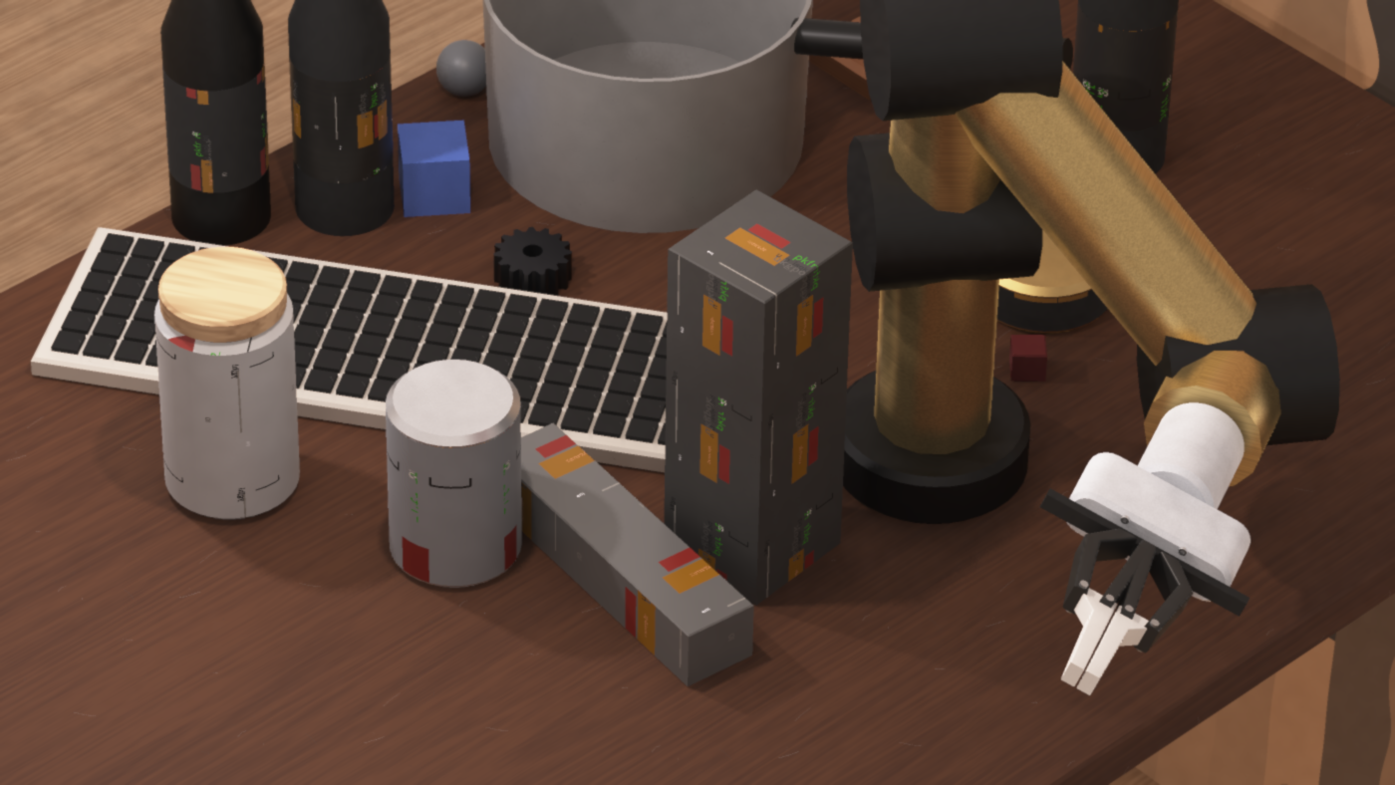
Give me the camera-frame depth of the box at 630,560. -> about 2.99 metres
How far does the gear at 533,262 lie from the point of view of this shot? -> about 3.23 metres
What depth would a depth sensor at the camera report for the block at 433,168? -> about 3.27 metres
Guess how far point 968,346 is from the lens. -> about 3.03 metres
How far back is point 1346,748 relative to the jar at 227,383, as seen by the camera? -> about 0.78 metres
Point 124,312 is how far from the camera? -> about 3.19 metres
